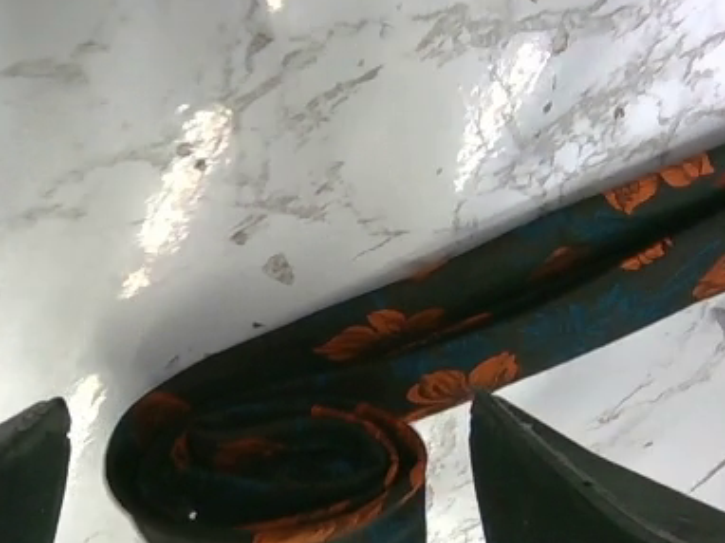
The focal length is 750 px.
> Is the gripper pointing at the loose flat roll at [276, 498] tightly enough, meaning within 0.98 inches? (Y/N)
N.
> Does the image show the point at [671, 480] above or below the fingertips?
Below.
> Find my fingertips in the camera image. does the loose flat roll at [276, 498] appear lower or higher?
Lower.
